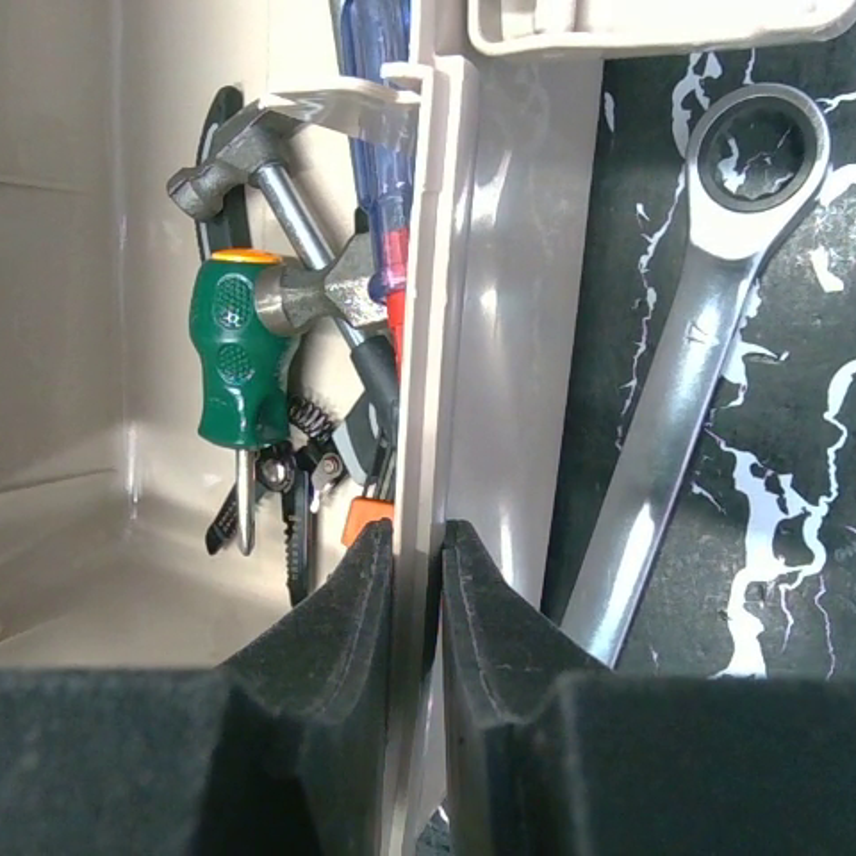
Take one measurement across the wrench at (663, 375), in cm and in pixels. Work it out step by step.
Actual size ≈ 13.4 cm
Opposite edges: (579, 570), (788, 87)
Apparent size = √((788 − 579)² + (570 − 87)²) = 526 px
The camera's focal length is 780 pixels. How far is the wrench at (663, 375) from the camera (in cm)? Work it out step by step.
Depth = focal length × actual size / apparent size = 780 × 13.4 / 526 = 19.9 cm
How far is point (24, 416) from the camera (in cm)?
27.6
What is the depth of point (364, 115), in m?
0.135
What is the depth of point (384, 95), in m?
0.121
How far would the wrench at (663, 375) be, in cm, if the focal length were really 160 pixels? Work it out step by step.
Depth = focal length × actual size / apparent size = 160 × 13.4 / 526 = 4.1 cm
